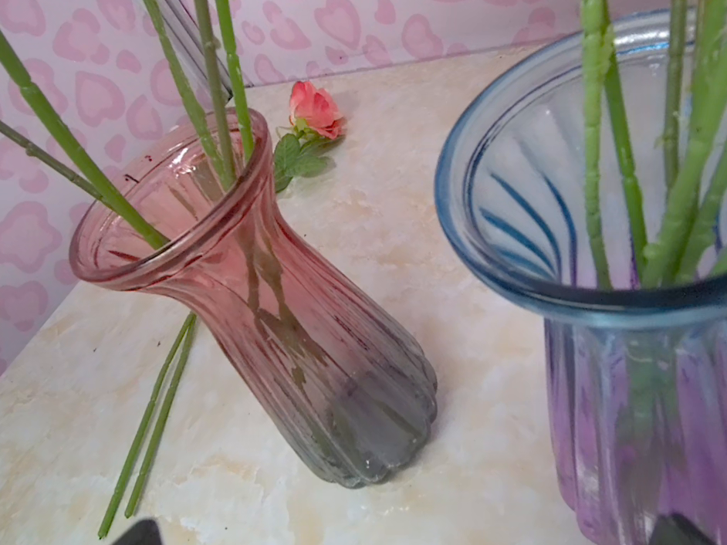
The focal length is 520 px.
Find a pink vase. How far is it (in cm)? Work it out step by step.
Position in the image: (334, 369)
Opposite edges: (130, 164), (435, 416)
Apparent size = √((435 - 130)² + (416 - 164)²) = 396 px
Physical size ≈ 22.1 cm
Distance from the camera = focal length · physical size / apparent size = 520 · 22.1 / 396 = 29.0 cm
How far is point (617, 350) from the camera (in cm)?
14.5
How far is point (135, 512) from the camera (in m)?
0.402
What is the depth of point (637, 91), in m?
0.157
